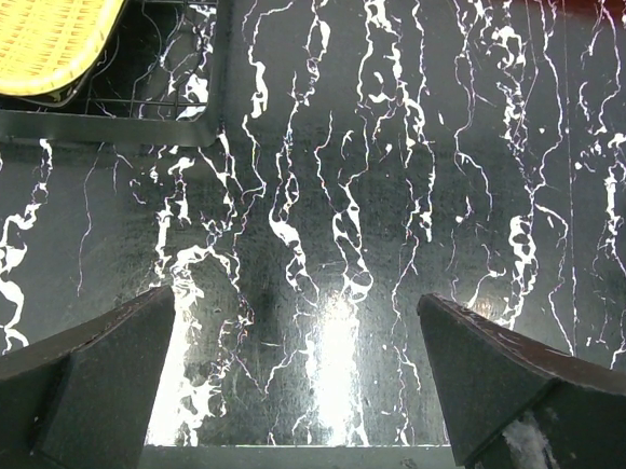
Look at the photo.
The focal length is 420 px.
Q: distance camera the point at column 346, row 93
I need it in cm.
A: ~38.5 centimetres
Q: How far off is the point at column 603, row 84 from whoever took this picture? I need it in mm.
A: ~426 millimetres
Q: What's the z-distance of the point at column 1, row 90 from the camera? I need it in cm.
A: ~29.4 centimetres
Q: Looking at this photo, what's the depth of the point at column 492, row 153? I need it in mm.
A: ~397 millimetres
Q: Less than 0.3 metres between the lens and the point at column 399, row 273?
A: no
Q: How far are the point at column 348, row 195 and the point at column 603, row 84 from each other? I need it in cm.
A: ~29.1 centimetres
